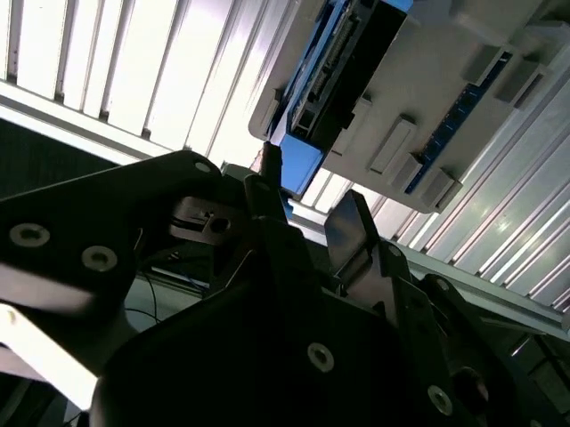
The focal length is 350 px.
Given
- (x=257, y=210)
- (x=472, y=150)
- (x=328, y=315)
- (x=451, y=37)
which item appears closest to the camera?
(x=328, y=315)

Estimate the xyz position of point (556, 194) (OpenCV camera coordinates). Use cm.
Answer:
(27.8, -1.7, 35.6)

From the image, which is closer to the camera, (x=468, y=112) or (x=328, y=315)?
(x=328, y=315)

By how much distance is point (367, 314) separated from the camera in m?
0.089

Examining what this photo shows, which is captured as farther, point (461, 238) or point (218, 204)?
point (461, 238)

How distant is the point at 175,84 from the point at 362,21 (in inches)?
8.12

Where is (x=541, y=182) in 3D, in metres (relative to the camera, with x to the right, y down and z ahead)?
(0.258, -0.029, 0.349)

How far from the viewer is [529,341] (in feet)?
4.734

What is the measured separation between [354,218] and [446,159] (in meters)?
0.235

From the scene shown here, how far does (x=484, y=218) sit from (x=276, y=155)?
31.8 cm

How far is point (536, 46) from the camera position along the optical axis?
11.01 inches

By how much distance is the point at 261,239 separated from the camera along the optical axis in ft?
0.282

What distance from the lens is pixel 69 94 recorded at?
31.0 centimetres

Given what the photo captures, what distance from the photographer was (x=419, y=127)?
31.4cm

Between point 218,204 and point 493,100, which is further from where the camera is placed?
point 493,100

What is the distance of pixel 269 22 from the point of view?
11.06 inches

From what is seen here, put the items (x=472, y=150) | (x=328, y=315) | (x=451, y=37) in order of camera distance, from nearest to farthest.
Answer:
(x=328, y=315) → (x=451, y=37) → (x=472, y=150)

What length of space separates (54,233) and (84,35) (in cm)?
29.2

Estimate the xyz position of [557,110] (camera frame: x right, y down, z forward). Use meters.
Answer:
(0.247, -0.091, 0.314)

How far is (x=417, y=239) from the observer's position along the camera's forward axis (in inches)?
15.18

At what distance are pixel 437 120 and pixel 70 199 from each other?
30.8 cm

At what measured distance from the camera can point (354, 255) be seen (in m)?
0.128
